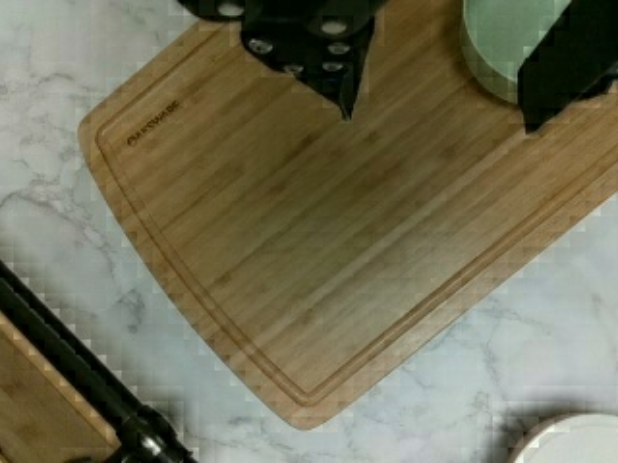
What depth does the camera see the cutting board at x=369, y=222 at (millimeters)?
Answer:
432
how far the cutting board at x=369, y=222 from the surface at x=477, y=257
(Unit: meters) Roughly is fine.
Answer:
0.08
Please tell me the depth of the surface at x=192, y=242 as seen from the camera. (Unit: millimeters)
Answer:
445
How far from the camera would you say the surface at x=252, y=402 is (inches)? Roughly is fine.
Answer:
18
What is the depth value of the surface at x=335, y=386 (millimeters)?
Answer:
422
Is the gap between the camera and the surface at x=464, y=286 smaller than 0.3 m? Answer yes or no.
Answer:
no
